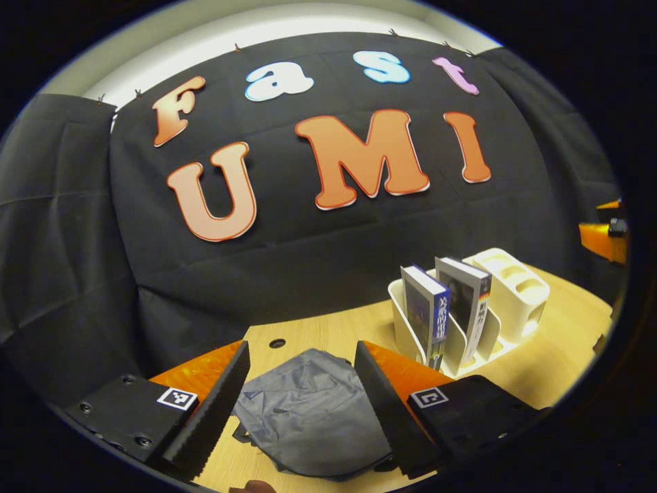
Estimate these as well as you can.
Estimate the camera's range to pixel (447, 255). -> Around 0.692 metres.
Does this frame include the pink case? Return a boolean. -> False
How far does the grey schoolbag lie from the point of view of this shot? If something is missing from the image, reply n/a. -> Around 0.305 metres.
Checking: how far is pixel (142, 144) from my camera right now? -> Around 0.514 metres.
